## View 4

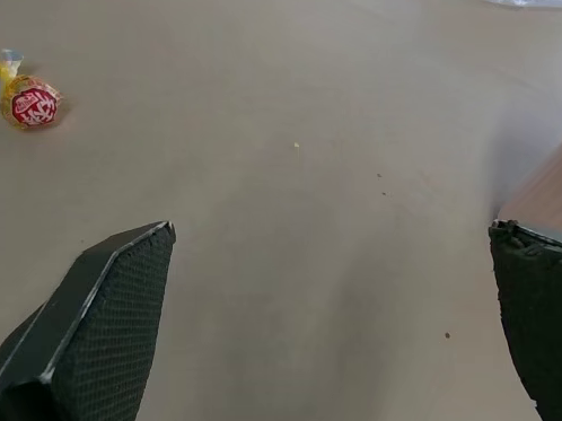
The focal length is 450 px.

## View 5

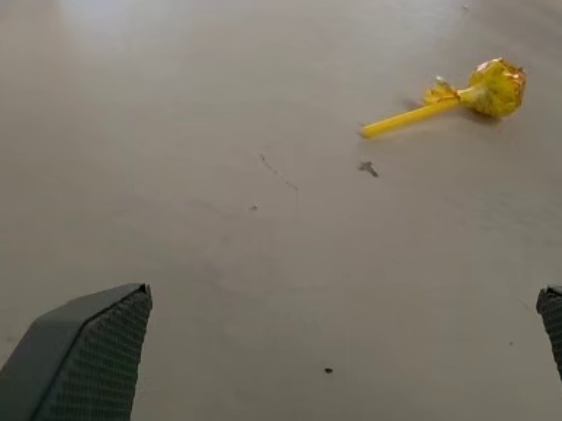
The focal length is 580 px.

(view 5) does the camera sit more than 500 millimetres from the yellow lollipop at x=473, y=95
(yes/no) no
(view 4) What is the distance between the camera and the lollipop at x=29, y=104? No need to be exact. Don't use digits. one hundred ninety-seven millimetres
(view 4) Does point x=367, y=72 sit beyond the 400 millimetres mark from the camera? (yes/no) no
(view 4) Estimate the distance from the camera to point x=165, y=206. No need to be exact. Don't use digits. one hundred ninety-one millimetres
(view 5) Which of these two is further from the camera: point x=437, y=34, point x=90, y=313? point x=437, y=34
